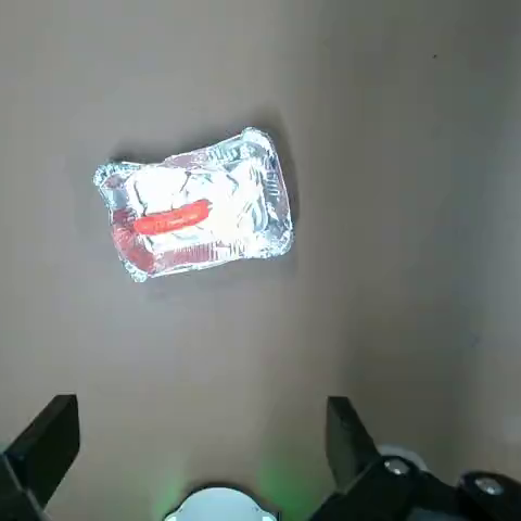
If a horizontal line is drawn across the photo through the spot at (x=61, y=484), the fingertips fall above it.
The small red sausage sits 21.9 inches from the camera.
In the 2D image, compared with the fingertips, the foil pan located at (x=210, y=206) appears higher.
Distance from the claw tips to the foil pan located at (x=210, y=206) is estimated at 16.4 inches.
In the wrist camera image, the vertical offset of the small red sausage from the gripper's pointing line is 2.2 inches up.
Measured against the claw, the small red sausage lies left.
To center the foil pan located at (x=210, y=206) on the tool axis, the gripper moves 0.9 inches left and 3.1 inches up.
